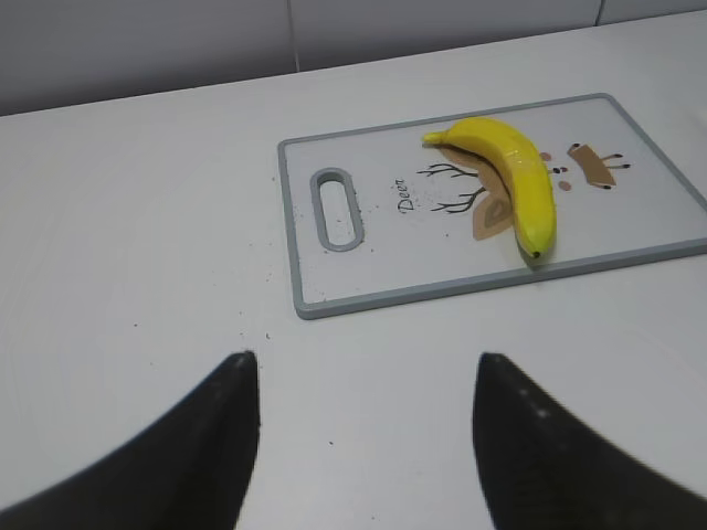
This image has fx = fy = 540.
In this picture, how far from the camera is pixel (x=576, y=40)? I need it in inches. approx. 26.8 inches
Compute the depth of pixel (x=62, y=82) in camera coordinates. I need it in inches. approx. 25.9 inches
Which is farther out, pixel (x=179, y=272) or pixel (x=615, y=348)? pixel (x=179, y=272)
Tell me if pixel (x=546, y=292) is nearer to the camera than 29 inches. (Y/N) Y
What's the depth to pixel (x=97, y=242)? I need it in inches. approx. 19.2 inches
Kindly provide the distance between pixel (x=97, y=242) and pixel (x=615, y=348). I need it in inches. approx. 17.1 inches
